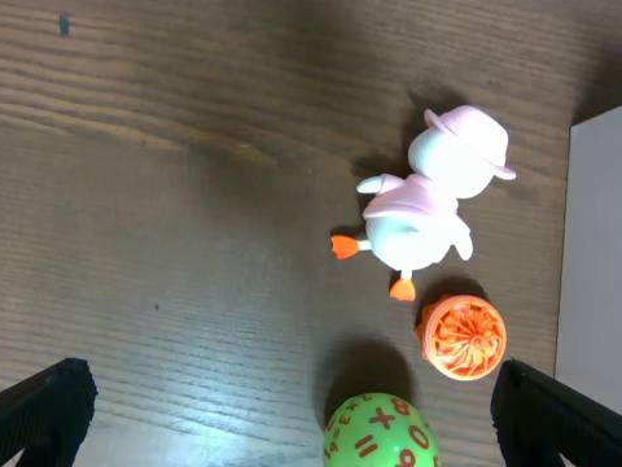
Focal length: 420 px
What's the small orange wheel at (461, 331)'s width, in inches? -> 2.1
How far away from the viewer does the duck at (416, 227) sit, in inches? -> 9.2
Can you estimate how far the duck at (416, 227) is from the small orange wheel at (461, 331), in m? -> 0.076
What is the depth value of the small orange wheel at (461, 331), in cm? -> 25.7
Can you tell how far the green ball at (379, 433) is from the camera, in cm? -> 21.9
